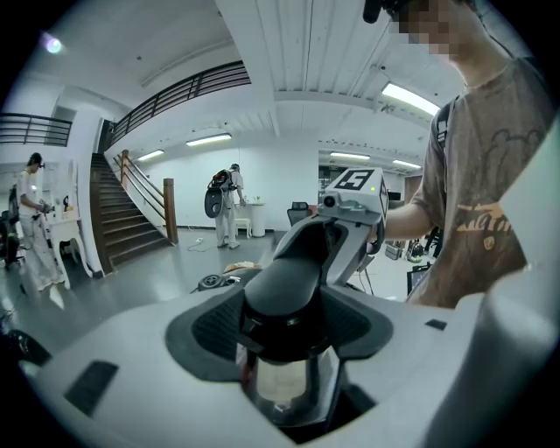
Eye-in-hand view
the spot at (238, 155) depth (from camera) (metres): 3.04
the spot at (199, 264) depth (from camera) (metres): 1.64
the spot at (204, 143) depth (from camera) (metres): 3.02
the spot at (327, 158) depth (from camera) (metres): 4.18
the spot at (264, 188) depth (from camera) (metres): 3.15
